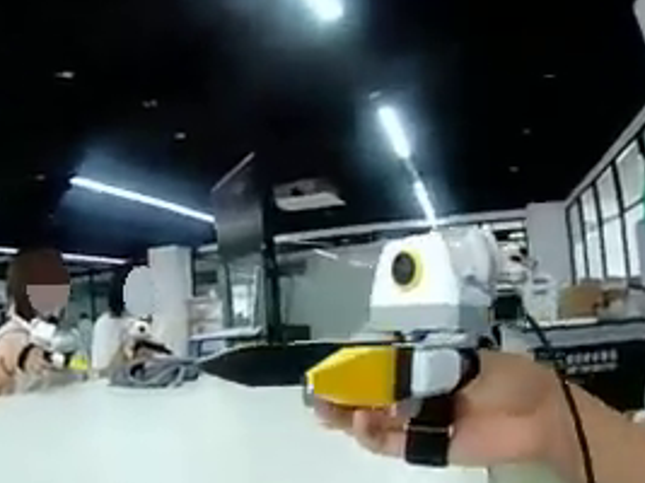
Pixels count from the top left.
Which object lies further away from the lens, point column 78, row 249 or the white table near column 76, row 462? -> Point column 78, row 249
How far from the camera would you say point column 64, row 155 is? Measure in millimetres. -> 4266 mm
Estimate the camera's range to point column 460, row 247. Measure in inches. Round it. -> 13 in
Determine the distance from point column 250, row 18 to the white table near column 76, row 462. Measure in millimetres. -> 2805 mm
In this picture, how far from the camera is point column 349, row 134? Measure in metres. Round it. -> 4.83 m
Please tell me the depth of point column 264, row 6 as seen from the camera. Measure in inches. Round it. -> 108 in
